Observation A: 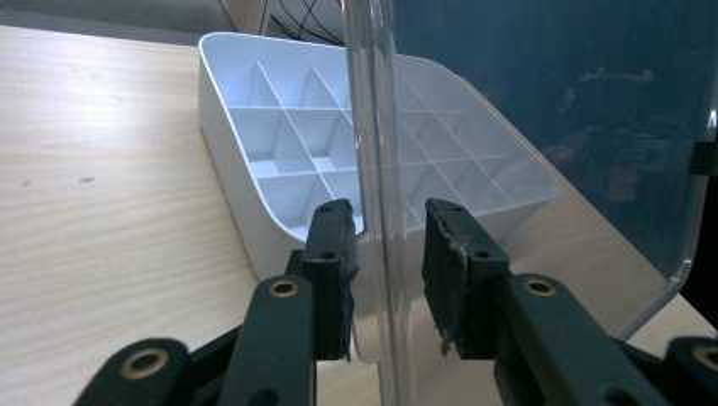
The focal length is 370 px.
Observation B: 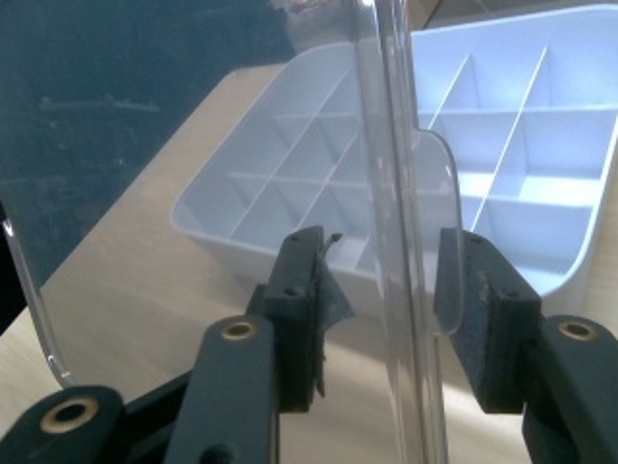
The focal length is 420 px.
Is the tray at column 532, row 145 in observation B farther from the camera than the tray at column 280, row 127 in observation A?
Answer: no
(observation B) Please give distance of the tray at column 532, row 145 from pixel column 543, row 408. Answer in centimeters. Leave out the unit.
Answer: 26.0
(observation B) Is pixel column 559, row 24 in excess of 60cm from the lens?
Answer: no
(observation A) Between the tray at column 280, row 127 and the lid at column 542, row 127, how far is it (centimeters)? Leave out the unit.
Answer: 21.5
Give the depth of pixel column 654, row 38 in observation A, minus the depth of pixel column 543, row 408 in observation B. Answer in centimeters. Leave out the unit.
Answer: 14.3
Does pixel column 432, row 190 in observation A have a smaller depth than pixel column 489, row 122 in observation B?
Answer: yes
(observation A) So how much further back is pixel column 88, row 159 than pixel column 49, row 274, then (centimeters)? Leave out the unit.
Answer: 6.2
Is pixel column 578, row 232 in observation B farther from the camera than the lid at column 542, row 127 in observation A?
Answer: yes
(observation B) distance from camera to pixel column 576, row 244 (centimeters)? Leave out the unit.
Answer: 22.4
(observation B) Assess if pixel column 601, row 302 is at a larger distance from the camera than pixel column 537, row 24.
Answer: no
